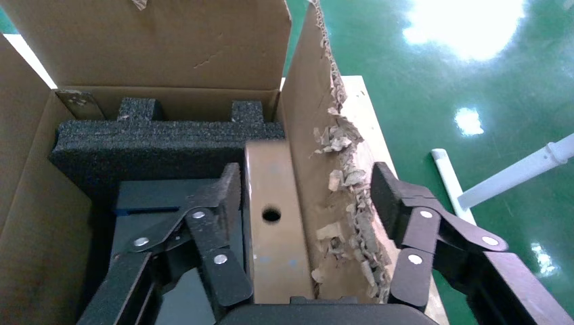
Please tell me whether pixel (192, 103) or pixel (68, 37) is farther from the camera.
pixel (192, 103)
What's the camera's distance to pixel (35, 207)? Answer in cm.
approximately 29.8 centimetres
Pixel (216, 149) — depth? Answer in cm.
approximately 33.7 centimetres
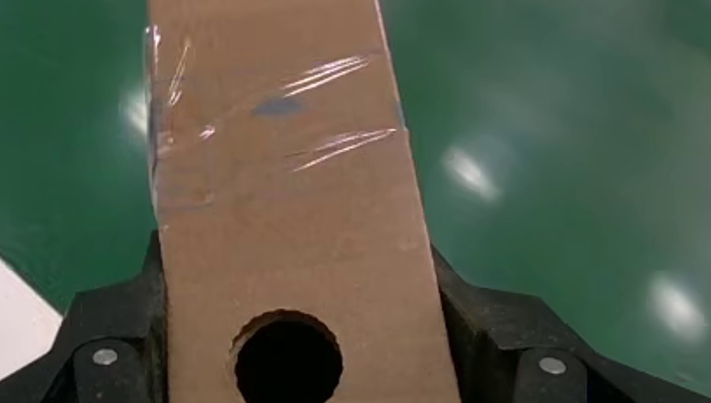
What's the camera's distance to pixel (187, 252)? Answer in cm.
approximately 13.7 centimetres
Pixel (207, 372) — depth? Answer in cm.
approximately 12.8 centimetres
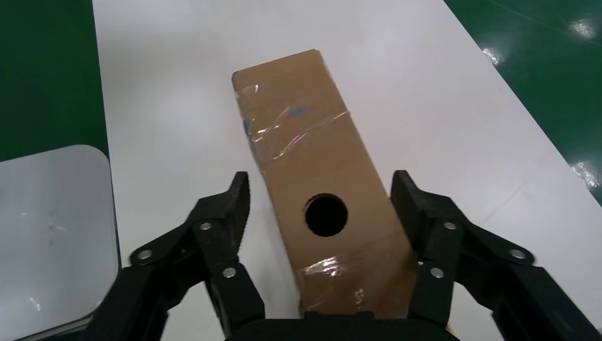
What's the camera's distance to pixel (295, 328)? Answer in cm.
approximately 7.1 centimetres
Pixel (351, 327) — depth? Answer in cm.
approximately 7.1 centimetres
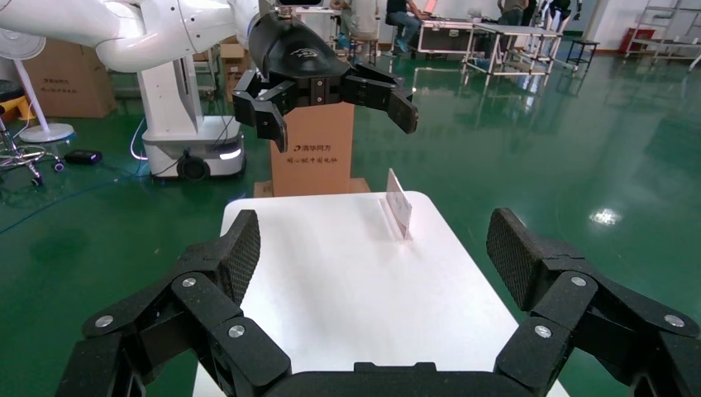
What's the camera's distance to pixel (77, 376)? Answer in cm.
approximately 7.2 centimetres
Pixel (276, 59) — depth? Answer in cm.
approximately 31.8 centimetres
